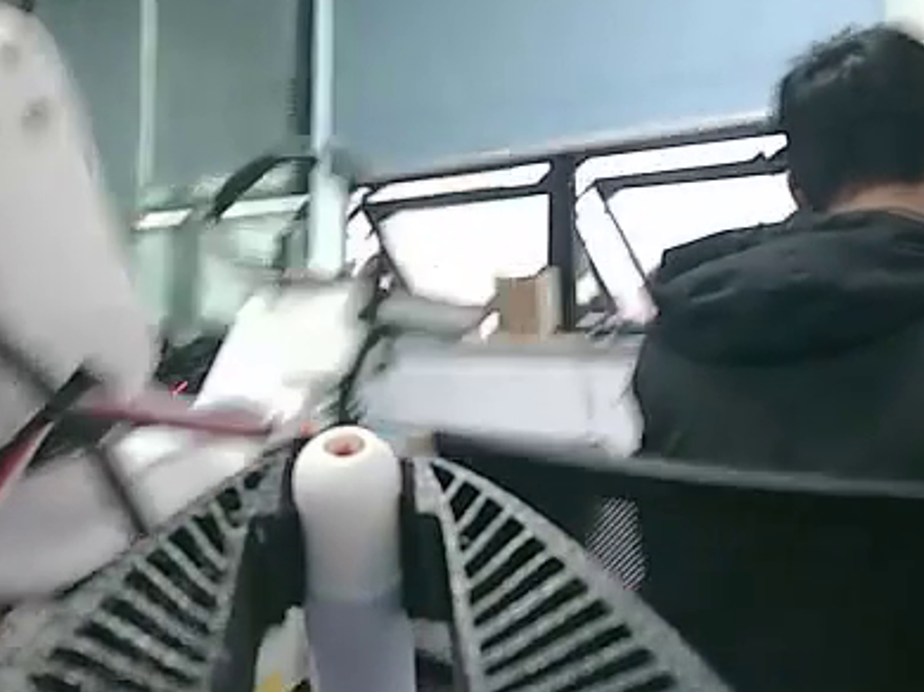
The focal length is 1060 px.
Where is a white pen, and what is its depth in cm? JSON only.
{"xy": [351, 638], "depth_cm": 13.4}
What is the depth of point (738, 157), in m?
2.372
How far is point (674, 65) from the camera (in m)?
2.478
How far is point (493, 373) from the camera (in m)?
2.626
